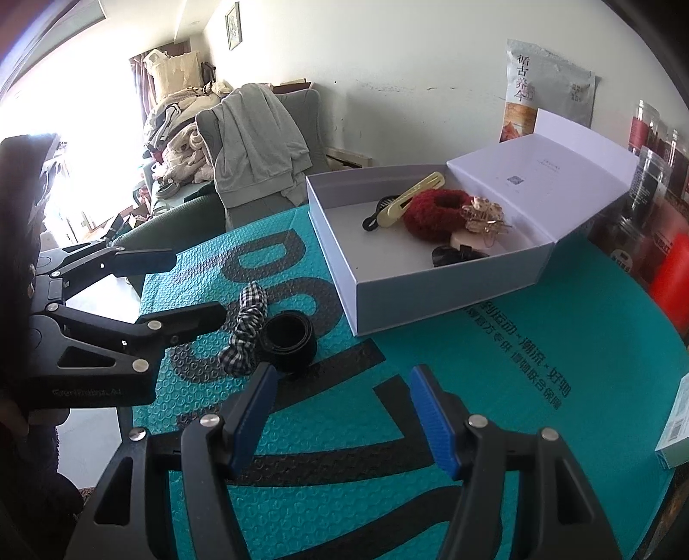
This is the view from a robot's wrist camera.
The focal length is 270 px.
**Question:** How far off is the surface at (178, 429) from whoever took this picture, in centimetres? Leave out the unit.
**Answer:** 14.7

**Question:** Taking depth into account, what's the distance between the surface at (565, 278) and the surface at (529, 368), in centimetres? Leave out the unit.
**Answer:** 15.0

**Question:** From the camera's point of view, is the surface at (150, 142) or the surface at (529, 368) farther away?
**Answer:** surface at (150, 142)

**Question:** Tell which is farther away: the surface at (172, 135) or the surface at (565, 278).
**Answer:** surface at (172, 135)

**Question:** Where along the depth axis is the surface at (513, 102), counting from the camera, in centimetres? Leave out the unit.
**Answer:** 32.7

